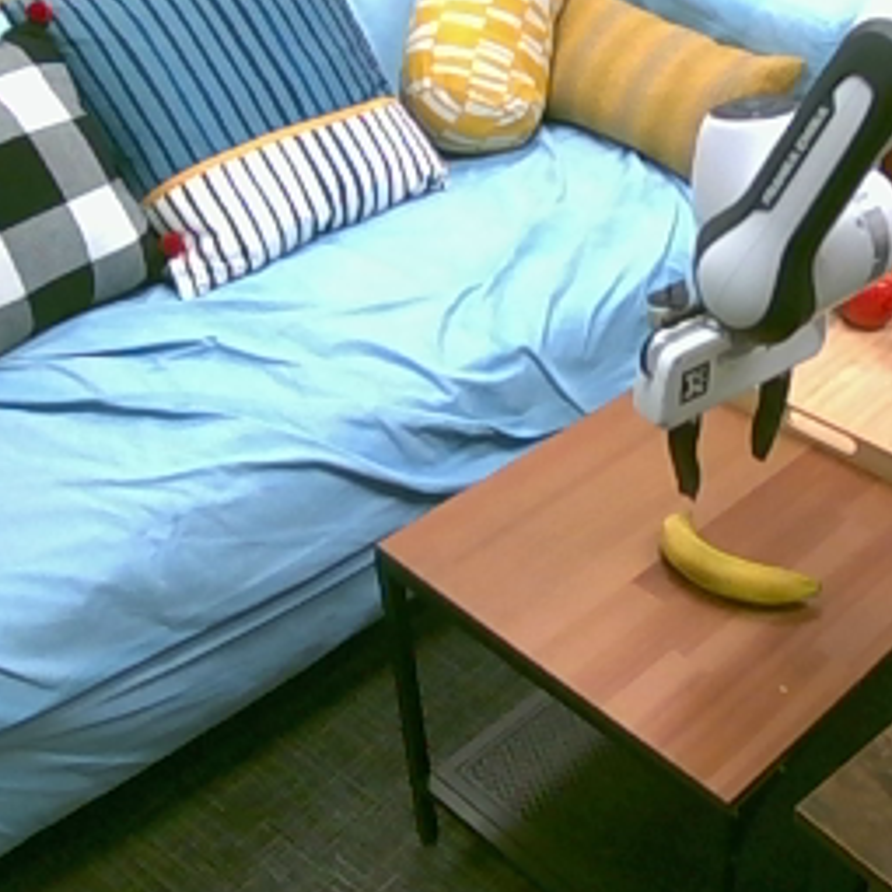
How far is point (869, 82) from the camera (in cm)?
85.4
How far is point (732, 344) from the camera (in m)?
1.14
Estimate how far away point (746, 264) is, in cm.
94.3
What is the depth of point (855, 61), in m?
0.86
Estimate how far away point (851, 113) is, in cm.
86.7
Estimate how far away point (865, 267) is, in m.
1.00
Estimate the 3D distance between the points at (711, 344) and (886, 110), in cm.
30.7
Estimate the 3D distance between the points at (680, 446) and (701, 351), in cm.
10.8
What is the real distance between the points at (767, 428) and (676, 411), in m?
0.15
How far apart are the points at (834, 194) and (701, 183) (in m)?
0.19
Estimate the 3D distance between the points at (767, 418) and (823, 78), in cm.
42.1
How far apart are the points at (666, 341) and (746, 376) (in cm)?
10.1
